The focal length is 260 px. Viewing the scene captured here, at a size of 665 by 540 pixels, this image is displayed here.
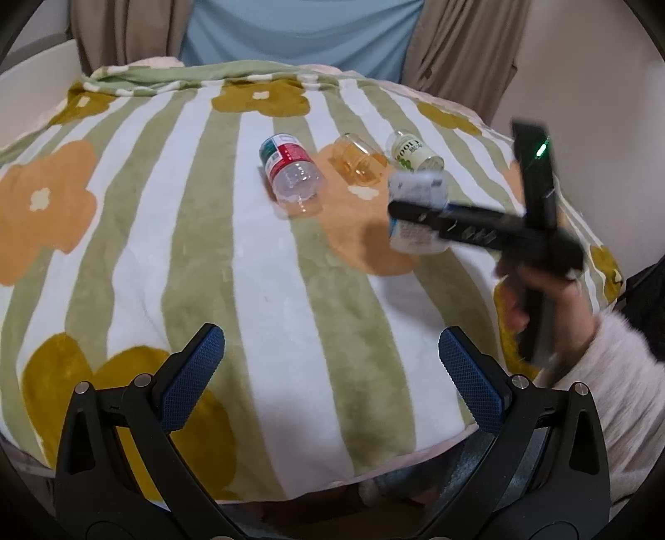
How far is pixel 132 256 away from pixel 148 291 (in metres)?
0.057

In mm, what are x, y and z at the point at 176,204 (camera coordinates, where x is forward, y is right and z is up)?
(277, -196, 65)

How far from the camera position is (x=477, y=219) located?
0.467 feet

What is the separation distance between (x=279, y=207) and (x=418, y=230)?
175 millimetres

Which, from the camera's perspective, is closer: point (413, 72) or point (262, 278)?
point (262, 278)

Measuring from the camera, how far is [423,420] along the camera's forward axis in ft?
0.645

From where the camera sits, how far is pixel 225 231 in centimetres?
26.8

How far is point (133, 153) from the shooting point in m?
0.314

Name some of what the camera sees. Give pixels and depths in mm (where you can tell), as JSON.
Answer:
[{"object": "blanket", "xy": [266, 266], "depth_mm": 248}, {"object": "amber clear jar", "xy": [359, 160]}, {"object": "fluffy pale sleeve", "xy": [614, 374]}, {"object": "red label", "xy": [285, 158], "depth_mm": 288}, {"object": "blue panel", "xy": [299, 33]}, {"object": "green light", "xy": [541, 148], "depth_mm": 116}]

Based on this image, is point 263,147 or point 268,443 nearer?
point 268,443

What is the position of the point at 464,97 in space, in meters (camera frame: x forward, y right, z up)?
(1.071, 0.721, 0.867)

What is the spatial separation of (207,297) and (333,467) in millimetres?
186

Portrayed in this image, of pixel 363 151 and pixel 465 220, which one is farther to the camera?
pixel 363 151

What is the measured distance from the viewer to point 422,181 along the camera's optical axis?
190mm

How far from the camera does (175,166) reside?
32.1 cm

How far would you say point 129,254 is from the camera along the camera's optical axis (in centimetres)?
21.5

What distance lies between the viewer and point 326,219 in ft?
1.008

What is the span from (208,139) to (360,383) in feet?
1.417
